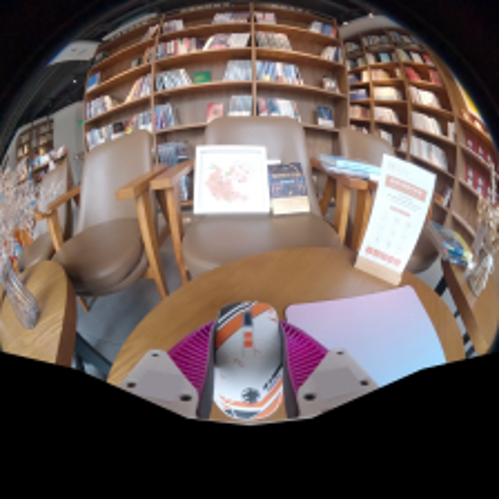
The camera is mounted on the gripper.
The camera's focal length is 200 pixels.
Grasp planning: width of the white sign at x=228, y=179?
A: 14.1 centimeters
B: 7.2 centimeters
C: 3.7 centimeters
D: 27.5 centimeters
D: 27.5 centimeters
